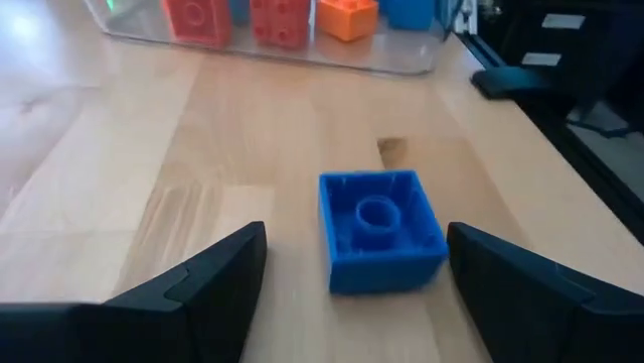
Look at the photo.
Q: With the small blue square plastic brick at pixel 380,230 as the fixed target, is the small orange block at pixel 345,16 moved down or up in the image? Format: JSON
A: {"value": "down"}
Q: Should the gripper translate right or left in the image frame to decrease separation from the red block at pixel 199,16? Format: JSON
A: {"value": "left"}
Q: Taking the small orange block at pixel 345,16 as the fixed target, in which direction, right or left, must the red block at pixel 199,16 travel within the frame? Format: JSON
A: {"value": "right"}
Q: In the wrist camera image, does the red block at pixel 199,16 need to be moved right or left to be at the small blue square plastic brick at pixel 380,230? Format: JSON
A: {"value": "right"}
